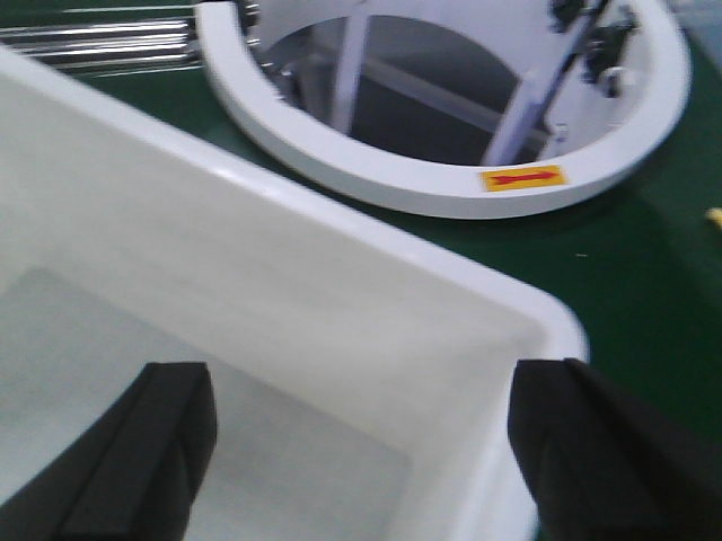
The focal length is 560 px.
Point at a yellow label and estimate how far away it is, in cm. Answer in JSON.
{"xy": [524, 177], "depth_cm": 51.0}
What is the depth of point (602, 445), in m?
0.083
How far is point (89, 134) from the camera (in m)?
0.247
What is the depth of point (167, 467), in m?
0.081
